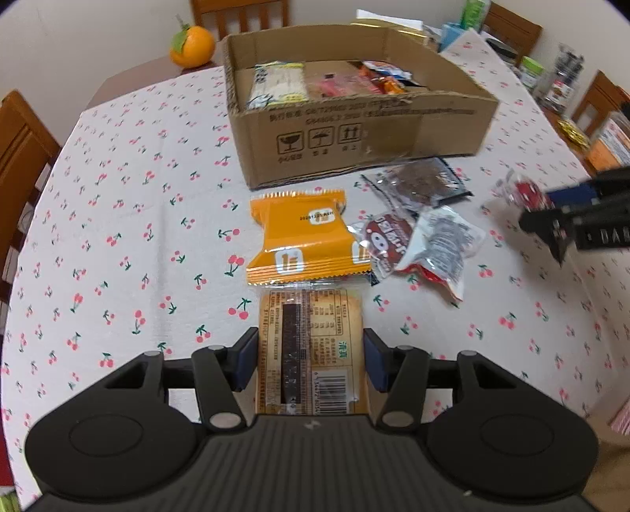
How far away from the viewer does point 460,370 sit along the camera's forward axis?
0.08 meters

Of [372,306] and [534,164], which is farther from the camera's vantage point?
[534,164]

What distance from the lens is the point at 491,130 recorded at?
30.7 cm

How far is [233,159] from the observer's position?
0.26 meters

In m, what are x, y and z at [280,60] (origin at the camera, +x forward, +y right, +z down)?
(0.344, -0.044, -0.293)

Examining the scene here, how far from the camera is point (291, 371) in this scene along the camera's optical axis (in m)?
0.13

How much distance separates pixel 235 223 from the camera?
0.23 m

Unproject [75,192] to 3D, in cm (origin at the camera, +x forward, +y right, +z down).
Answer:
(25.0, -27.4, -8.4)

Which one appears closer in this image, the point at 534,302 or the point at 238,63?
the point at 534,302

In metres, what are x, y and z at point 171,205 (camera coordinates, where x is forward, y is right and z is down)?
(0.234, -0.123, -0.052)

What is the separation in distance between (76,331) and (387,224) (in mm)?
266

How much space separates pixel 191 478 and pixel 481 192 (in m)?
0.30

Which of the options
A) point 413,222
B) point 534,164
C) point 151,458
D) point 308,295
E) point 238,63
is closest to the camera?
point 151,458

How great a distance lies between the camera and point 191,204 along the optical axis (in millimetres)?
235

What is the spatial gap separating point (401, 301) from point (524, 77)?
0.58m

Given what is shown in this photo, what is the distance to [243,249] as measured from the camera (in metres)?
0.21

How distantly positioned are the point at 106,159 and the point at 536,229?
42.8 centimetres

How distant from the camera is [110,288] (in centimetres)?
19.6

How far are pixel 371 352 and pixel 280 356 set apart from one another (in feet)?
0.15

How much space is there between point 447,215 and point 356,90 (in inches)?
6.08

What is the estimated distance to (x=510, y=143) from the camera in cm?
29.4

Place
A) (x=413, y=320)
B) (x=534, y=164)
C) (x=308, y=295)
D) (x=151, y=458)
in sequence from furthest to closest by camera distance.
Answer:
(x=534, y=164)
(x=413, y=320)
(x=308, y=295)
(x=151, y=458)

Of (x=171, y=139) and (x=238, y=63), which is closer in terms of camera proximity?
(x=171, y=139)
